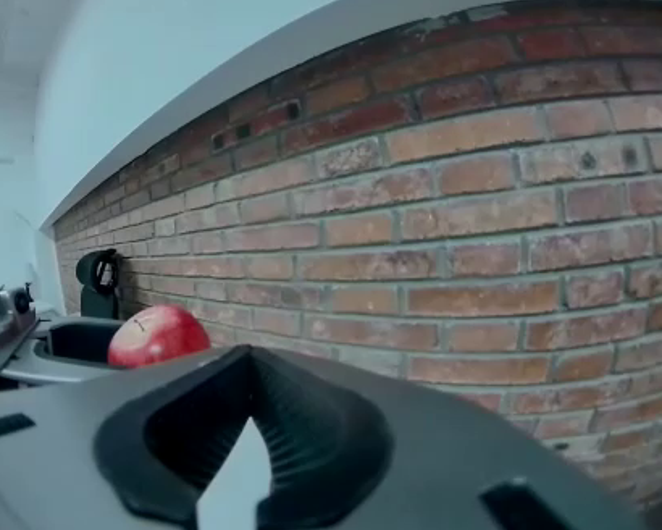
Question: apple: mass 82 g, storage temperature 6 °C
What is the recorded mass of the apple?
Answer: The recorded mass of the apple is 82 g.

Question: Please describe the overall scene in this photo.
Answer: A red apple is visible beyond the edge of a grey and black gripper that fills the lower part of the view. Behind it runs a brick wall with a smooth, pale surface above it. Some dark and grey equipment can be seen at the left.

Question: Quick one: depth of point column 351, row 343?
Answer: 438 mm

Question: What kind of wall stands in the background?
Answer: A brick wall.

Question: Estimate how far from the lens point column 417, row 102 is.
Answer: 321 mm

